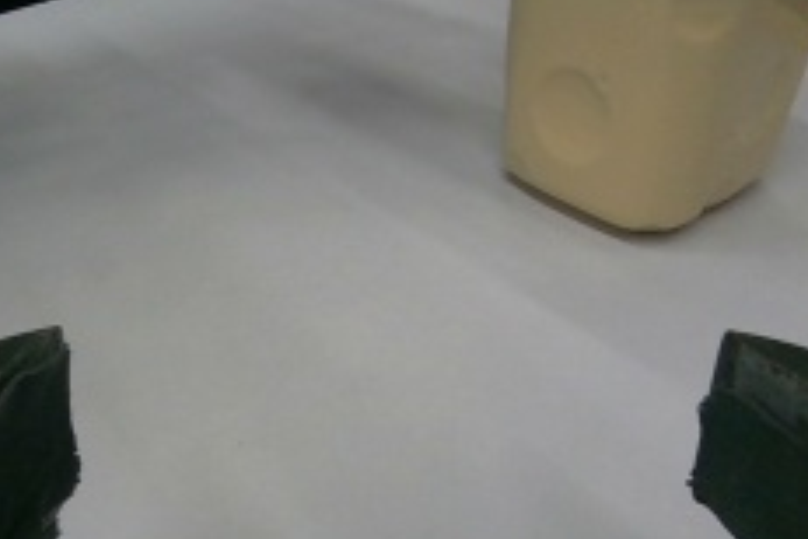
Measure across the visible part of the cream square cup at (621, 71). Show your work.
Real size ~ 9.7 cm
Edge pixels: (508, 71), (802, 71)
Size in the image = 802 - 508 = 294 px
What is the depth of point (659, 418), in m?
0.212
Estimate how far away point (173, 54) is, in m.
0.453
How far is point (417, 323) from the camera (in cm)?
25.2
